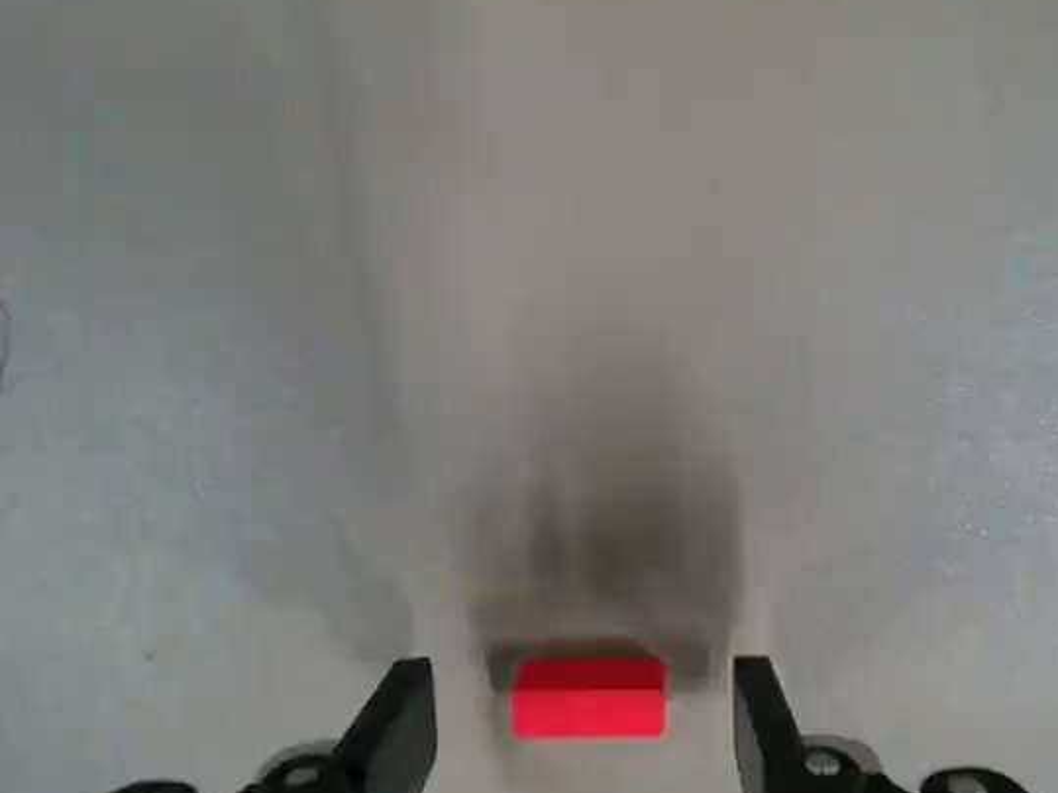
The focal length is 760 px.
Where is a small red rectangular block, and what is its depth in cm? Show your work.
Position in the image: (560, 697)
Edges: (511, 699), (664, 697)
Span in pixels = √((664 − 511)² + (699 − 697)²) = 153 px
Real span ≈ 3.2 cm
Distance from the camera = focal length × real span ÷ span in pixels = 760 × 3.2 ÷ 153 = 15.9 cm
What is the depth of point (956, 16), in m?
0.13
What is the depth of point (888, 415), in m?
0.15
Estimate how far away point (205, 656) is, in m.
0.17
